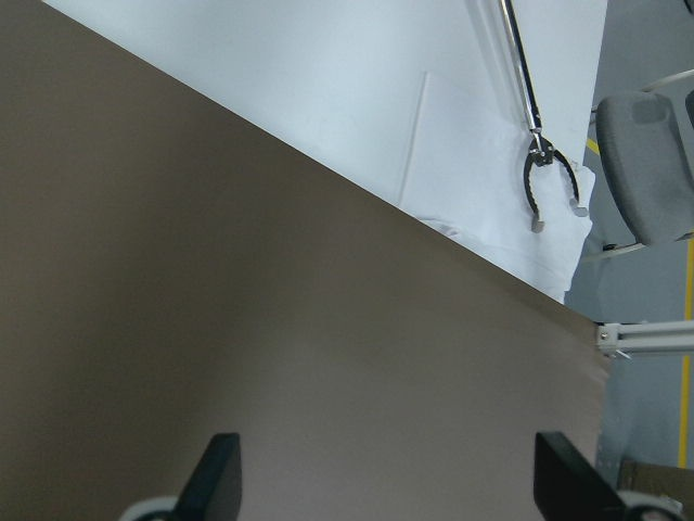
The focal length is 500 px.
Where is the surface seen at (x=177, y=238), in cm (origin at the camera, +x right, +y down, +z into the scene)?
(-10.9, -1.3, 31.9)

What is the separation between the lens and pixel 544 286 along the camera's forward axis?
581mm

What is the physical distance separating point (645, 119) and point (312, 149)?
154.7 cm

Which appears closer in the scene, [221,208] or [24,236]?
[24,236]

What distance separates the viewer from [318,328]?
35.9cm

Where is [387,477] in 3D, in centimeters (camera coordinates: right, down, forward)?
(2.9, 16.0, 36.7)

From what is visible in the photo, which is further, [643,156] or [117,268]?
[643,156]

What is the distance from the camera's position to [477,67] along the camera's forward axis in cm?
58.9

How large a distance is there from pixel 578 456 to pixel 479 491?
0.323 metres

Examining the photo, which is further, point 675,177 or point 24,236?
point 675,177

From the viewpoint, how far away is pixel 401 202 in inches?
19.10

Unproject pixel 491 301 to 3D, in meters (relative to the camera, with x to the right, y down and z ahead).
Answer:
(0.129, 0.038, 0.452)

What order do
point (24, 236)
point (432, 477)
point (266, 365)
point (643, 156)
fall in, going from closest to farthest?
point (24, 236) < point (266, 365) < point (432, 477) < point (643, 156)

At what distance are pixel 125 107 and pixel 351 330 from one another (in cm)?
21.3

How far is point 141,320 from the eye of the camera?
0.302 meters

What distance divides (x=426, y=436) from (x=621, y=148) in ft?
4.590

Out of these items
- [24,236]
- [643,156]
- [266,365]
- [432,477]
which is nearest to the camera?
[24,236]

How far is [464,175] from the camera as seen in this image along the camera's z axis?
0.540 m

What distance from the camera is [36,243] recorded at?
28.1cm

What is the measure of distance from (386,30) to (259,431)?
0.413 m

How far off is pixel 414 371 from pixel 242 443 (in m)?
0.145

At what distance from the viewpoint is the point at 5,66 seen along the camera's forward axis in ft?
0.930

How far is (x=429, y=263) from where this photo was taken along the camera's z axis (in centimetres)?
42.2
